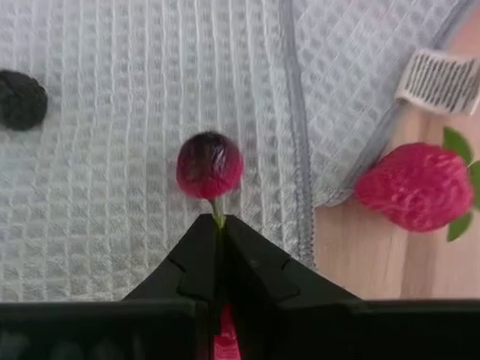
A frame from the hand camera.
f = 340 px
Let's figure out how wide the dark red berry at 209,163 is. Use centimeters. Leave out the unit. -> 2.2
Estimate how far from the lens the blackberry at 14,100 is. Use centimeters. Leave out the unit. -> 12.5
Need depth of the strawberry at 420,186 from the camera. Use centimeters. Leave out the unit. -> 10.9
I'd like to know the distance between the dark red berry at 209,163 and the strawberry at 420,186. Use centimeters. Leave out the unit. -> 6.9
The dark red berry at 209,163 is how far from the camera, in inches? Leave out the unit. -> 4.3
